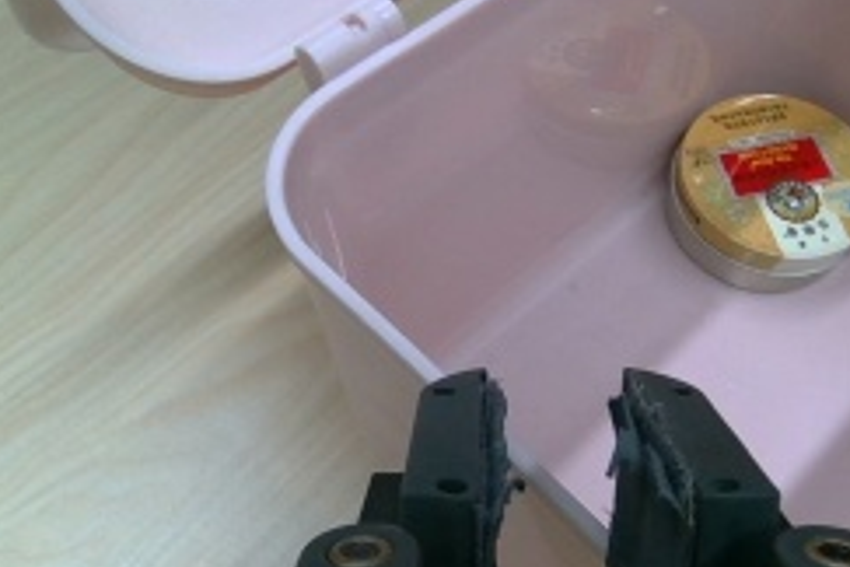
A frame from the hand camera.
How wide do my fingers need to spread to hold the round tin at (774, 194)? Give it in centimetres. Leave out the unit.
6.8
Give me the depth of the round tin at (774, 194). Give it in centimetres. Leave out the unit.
25.3
